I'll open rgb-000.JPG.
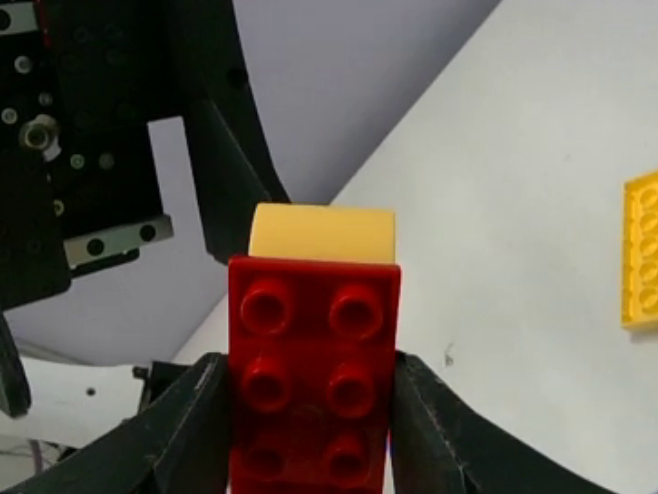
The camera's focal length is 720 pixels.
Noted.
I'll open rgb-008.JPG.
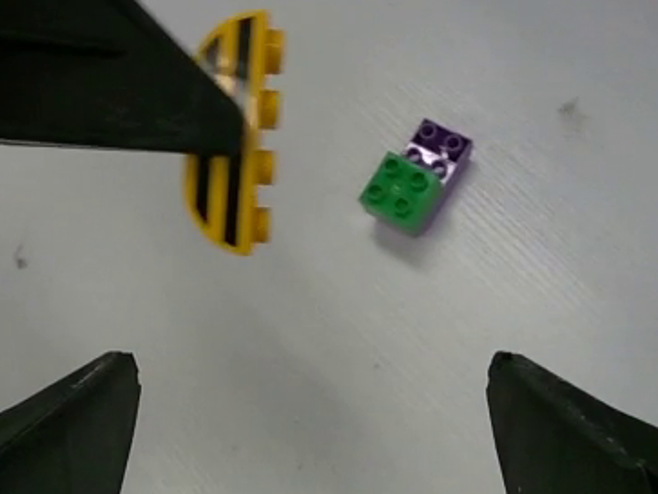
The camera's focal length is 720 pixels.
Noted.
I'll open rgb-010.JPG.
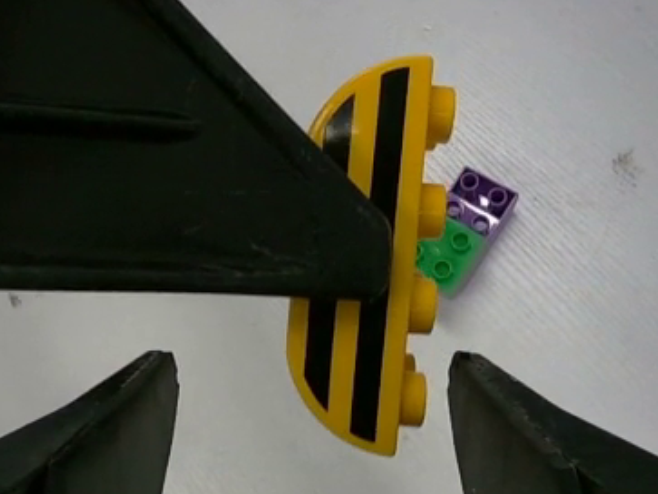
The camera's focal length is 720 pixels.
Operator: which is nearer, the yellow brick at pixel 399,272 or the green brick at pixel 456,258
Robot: the yellow brick
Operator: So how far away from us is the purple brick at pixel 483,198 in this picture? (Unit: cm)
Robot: approx. 36.0cm
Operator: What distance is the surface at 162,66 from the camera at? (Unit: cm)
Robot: approx. 10.0cm
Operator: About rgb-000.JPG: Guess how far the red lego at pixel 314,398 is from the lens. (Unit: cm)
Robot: approx. 13.4cm
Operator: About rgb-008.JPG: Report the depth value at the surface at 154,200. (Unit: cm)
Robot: approx. 45.1cm
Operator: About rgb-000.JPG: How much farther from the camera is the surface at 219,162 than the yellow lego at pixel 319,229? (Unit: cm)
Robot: approx. 9.6cm
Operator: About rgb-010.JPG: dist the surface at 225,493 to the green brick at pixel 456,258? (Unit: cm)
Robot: approx. 17.0cm
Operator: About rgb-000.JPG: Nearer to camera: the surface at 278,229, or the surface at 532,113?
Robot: the surface at 278,229
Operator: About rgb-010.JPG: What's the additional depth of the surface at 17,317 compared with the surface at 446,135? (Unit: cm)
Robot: approx. 30.7cm
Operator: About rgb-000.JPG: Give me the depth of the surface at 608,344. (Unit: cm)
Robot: approx. 40.7cm
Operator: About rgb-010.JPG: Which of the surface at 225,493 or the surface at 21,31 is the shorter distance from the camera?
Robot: the surface at 21,31
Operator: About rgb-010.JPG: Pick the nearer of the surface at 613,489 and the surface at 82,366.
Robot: the surface at 613,489
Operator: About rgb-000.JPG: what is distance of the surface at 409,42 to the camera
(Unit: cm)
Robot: approx. 70.4cm
